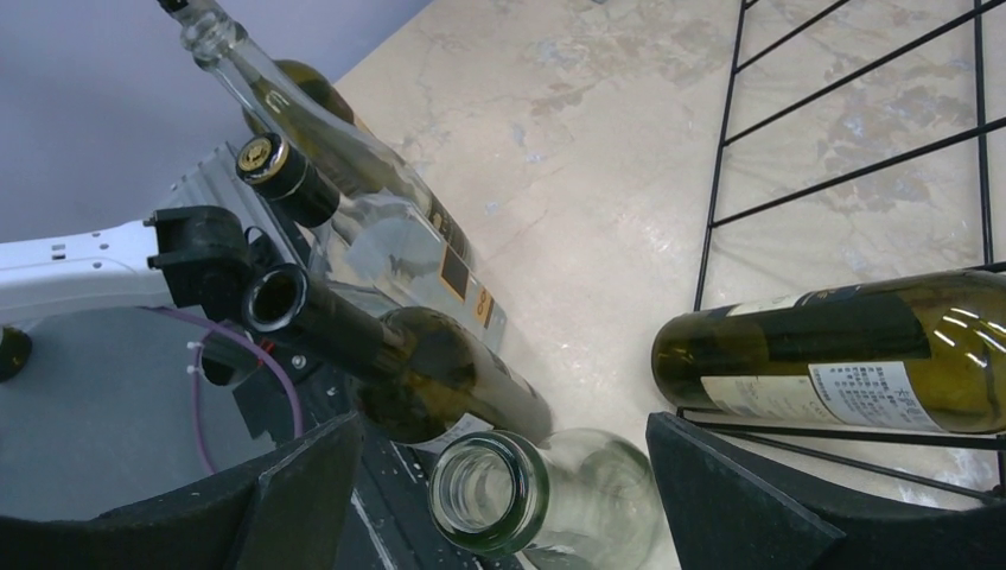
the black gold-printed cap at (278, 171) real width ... 3cm
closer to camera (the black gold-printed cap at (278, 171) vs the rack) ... The black gold-printed cap
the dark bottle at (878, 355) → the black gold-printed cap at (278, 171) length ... 29cm
